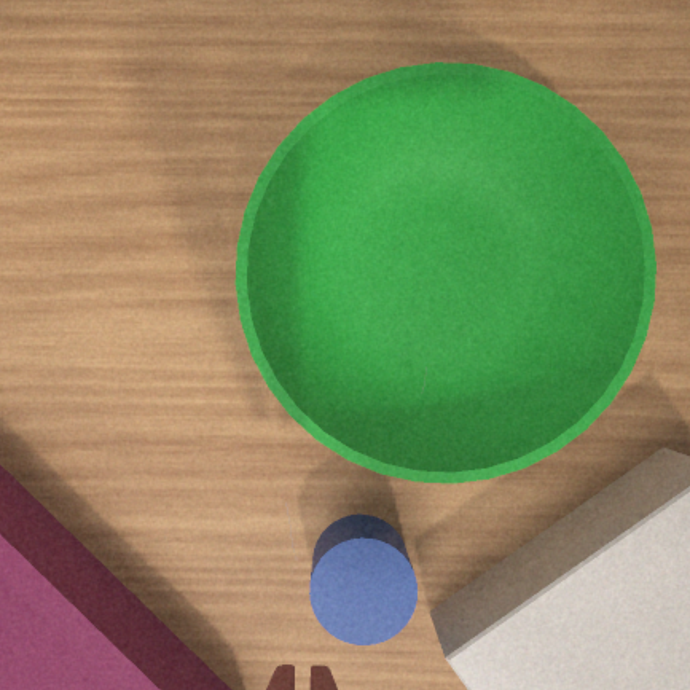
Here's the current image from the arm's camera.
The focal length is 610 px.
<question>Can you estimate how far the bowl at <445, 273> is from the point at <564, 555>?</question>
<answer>86 millimetres</answer>
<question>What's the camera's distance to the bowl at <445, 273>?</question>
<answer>184 millimetres</answer>
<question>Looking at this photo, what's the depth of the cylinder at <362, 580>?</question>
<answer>166 millimetres</answer>
